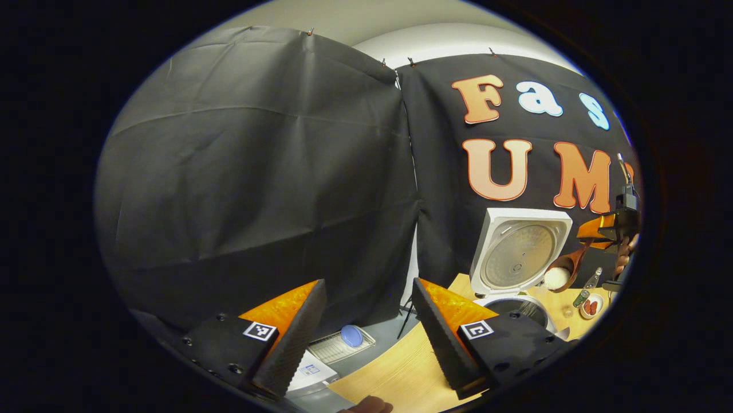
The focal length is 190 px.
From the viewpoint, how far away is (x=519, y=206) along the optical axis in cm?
58.6

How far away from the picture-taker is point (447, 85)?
0.719 meters

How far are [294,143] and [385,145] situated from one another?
0.436 meters

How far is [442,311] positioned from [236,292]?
53.1 cm

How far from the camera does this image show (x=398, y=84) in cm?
93.3

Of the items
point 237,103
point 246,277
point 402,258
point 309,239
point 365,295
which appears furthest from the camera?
point 402,258

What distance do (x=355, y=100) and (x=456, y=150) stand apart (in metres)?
0.564

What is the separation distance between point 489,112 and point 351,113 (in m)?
0.645

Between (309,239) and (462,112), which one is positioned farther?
(462,112)

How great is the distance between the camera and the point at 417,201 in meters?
1.001

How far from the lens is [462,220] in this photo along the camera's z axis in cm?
86.0

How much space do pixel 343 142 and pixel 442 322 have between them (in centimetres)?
63.2

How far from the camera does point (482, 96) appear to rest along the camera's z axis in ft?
1.954

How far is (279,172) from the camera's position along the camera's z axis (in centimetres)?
44.4

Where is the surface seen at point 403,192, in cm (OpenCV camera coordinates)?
(19.3, -9.3, 91.6)

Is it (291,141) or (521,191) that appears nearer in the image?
(291,141)

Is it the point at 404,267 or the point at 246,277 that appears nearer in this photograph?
the point at 246,277

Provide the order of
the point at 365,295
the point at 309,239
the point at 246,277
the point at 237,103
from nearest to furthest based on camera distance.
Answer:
the point at 237,103 → the point at 246,277 → the point at 309,239 → the point at 365,295

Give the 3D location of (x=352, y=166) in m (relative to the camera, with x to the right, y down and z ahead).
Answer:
(-0.047, -0.169, 0.635)

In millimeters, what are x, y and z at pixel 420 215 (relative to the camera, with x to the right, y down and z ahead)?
(316, 49, 1016)

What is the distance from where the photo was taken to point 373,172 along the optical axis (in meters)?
0.733

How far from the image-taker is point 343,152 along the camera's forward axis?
1.963 ft

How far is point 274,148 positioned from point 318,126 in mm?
182
